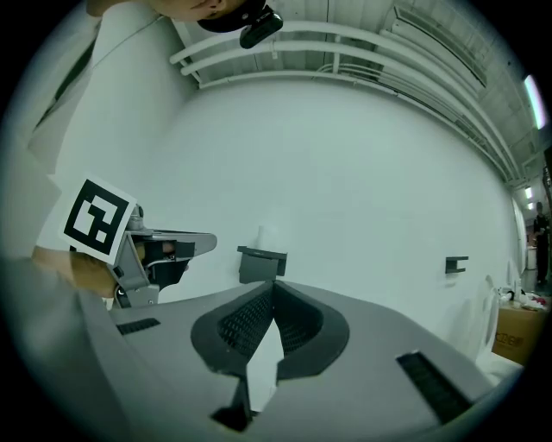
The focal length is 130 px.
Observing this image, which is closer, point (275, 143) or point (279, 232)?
point (279, 232)

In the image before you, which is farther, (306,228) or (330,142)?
(330,142)

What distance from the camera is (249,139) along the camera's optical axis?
2.326ft

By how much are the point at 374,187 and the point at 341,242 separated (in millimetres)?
332

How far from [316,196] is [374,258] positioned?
373 millimetres

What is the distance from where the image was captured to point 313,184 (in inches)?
22.96

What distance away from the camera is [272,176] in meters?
0.62

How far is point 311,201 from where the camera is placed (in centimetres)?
56.2

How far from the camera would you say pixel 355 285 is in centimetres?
44.5

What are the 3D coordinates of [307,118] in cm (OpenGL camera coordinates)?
(20.1, 64.5, -71.3)

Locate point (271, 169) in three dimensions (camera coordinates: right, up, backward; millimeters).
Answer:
(-26, 245, -631)

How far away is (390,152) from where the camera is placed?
0.59 m

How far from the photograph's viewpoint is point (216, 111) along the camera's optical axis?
2.803 ft

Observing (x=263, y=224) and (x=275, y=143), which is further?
(x=275, y=143)

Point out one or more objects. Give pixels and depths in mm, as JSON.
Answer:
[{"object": "holder", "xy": [261, 264], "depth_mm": 419}]

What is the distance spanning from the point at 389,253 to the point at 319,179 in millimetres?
462

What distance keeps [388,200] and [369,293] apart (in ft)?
1.43

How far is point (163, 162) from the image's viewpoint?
0.77 m
